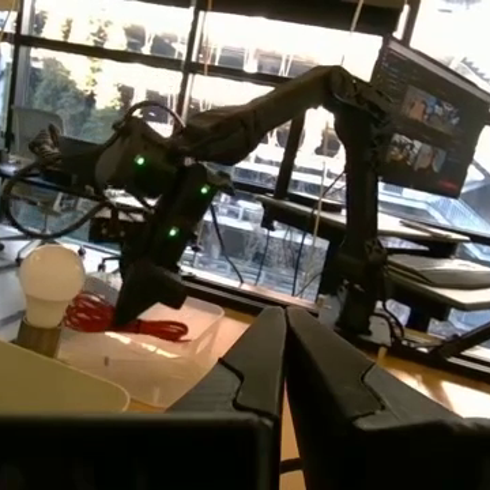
### Tell me the distance from the viewpoint to the white bulb at column 52, row 266.
Roughly 0.407 meters.

